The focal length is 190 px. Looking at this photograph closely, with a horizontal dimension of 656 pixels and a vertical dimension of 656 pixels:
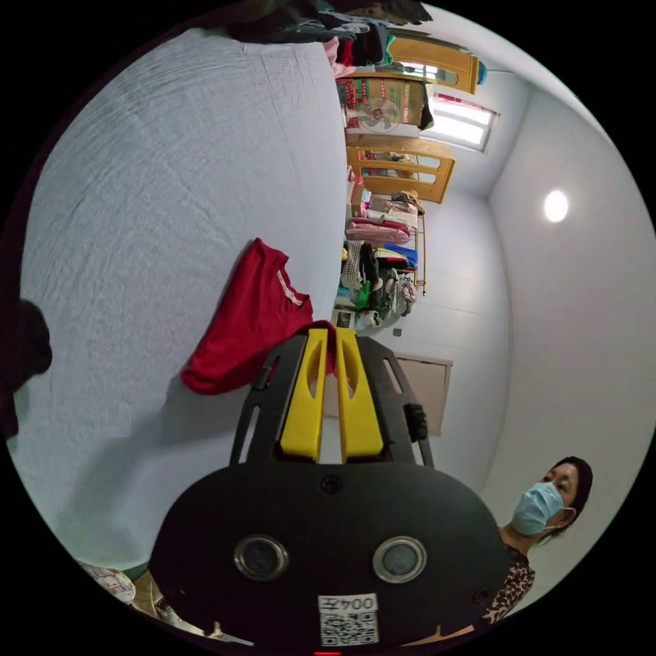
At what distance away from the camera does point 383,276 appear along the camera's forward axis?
6.887 feet

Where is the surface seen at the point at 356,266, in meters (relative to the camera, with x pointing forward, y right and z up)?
(1.741, 0.251, 0.646)

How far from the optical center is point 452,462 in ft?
6.811

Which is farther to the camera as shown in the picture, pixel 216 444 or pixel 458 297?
pixel 458 297

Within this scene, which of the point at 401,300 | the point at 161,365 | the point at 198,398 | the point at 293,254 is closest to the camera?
the point at 161,365

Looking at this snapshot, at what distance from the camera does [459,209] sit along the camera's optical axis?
2.643m

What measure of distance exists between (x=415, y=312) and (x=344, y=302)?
3.493 ft

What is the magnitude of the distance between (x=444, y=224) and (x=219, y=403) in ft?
12.392

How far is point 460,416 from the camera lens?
2.184 metres

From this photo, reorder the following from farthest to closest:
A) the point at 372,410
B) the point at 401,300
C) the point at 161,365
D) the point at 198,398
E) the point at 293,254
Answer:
the point at 401,300, the point at 293,254, the point at 198,398, the point at 161,365, the point at 372,410

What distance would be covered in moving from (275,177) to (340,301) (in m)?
1.959

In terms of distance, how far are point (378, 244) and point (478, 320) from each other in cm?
183.3

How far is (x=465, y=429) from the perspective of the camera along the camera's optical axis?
2.133 m

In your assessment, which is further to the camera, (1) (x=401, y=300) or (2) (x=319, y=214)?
(1) (x=401, y=300)

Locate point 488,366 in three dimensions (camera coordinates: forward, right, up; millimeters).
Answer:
(2216, 2303, -463)

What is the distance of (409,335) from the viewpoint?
2.476m

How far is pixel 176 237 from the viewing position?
0.135 meters

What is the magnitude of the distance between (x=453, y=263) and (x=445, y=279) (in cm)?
33.9

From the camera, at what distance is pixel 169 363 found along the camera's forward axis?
0.503 ft

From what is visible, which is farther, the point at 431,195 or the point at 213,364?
the point at 431,195

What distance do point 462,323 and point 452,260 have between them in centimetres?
102.5

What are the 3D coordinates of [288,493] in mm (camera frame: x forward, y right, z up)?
(43, -12, -45)

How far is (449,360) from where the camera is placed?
2333mm
